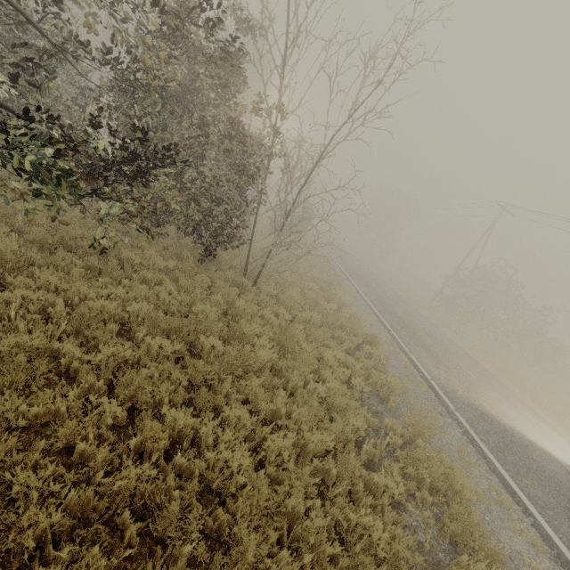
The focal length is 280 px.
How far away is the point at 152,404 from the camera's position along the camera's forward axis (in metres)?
4.39

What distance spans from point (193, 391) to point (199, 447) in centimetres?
111

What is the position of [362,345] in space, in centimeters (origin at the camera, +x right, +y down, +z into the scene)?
(276, 215, 1020)

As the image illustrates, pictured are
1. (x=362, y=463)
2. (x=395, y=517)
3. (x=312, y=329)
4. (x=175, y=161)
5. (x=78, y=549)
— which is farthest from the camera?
(x=312, y=329)

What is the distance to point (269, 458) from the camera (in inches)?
170

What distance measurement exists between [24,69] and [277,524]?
8.32 m

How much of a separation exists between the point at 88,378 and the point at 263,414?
9.04 feet

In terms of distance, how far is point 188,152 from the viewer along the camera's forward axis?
8383mm

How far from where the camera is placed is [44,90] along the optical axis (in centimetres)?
506

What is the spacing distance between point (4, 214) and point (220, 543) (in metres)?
8.59

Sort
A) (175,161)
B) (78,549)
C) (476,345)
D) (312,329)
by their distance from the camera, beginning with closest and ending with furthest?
(78,549)
(175,161)
(312,329)
(476,345)

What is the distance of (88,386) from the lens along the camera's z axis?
404 centimetres

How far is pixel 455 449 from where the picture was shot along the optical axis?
7199 mm

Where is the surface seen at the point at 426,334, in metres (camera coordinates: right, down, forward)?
(8.09, 2.83, 16.33)

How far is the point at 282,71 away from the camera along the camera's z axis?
8039 millimetres

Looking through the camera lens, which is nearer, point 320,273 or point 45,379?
point 45,379

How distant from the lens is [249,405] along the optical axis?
16.6 feet

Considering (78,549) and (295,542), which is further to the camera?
(295,542)

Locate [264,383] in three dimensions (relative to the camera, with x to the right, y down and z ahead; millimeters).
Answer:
(-431, 2118, 6133)

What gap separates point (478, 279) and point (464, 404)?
23.8m

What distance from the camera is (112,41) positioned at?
5305mm

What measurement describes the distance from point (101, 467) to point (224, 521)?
1576mm

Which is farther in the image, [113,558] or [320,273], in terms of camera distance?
[320,273]
